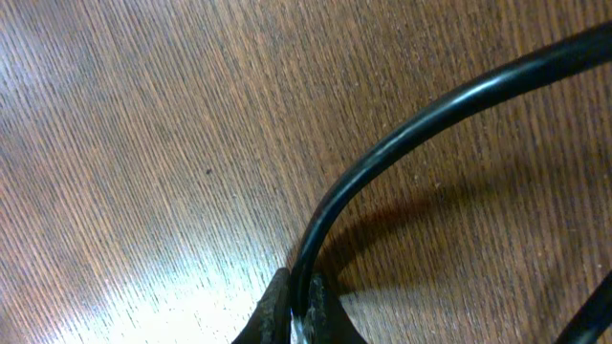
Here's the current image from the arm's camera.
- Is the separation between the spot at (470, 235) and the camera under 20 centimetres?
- Yes
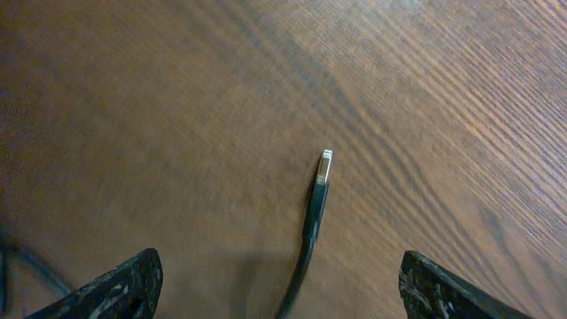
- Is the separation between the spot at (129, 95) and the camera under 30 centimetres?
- Yes
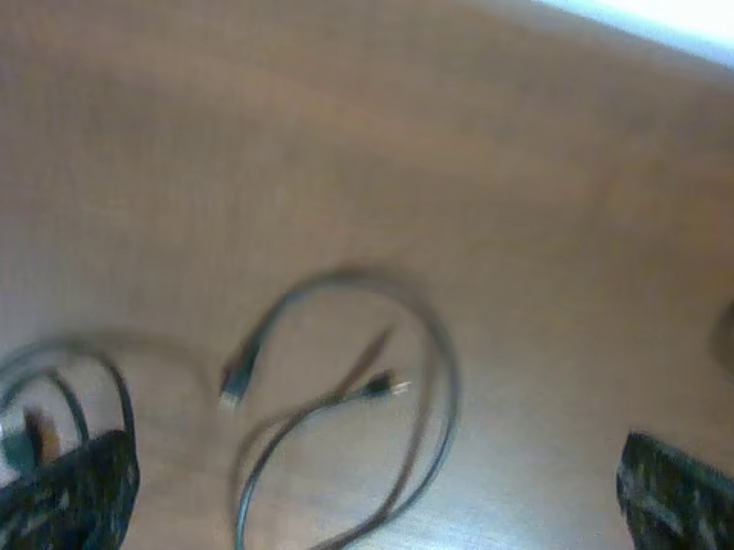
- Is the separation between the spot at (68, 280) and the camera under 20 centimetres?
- No
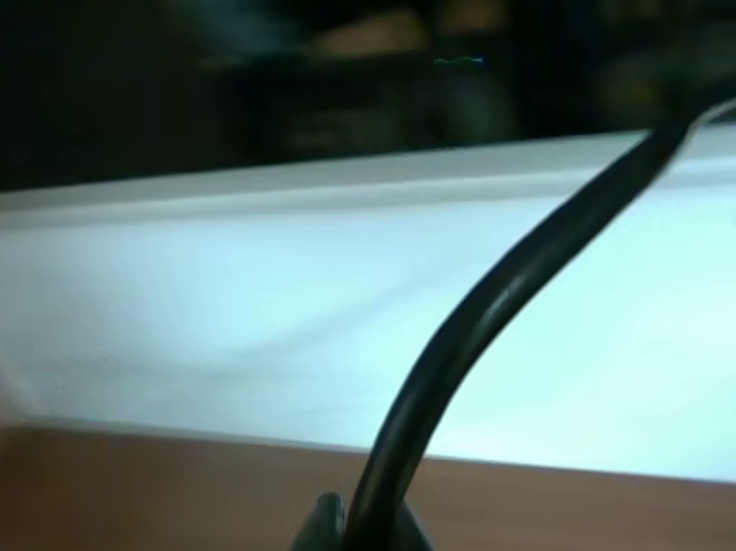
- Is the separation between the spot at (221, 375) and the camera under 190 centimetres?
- Yes
